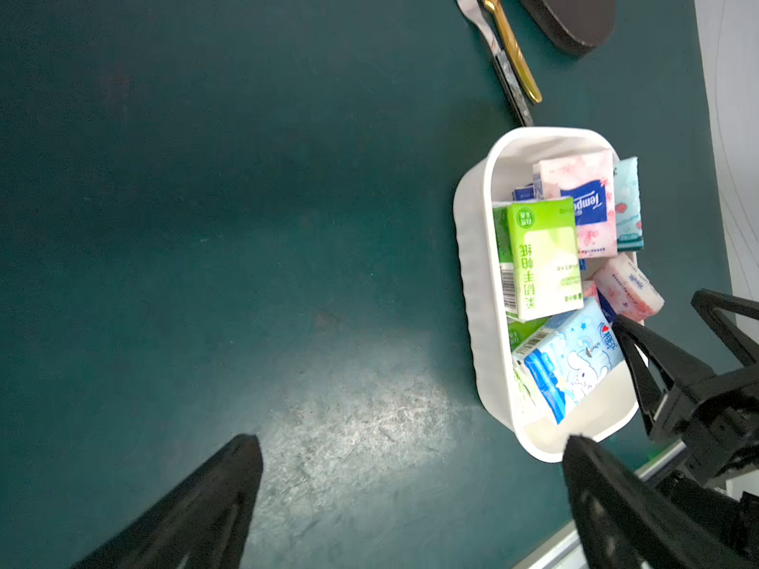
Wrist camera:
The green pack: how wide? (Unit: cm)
5.1
